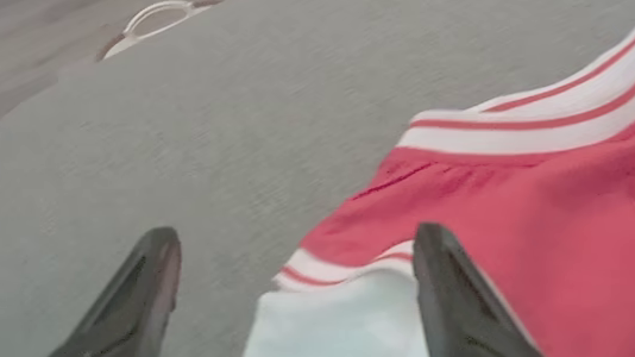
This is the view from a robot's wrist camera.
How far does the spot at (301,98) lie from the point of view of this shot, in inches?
13.5 in.

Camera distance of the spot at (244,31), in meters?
0.438 m.

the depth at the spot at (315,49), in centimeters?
38.4 cm.

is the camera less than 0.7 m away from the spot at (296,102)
Yes.

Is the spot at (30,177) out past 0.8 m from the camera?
No.

